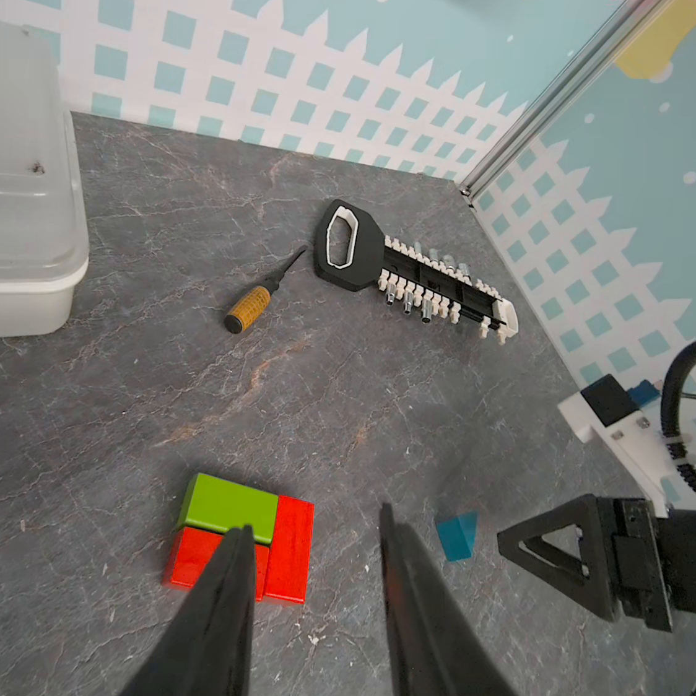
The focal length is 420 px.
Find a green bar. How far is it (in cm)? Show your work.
Position in the image: (221, 505)
Edges: (184, 499), (276, 517)
Size in the image = √((276 − 184)² + (517 − 499)²) = 94 px
Real size ≈ 6.3 cm
Distance = focal length × real size / size in the image = 420 × 6.3 / 94 = 28.1 cm
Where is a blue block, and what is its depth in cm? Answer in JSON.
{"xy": [457, 530], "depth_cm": 37.0}
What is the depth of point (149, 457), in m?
0.30
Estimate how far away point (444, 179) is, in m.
0.77
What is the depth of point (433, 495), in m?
0.40
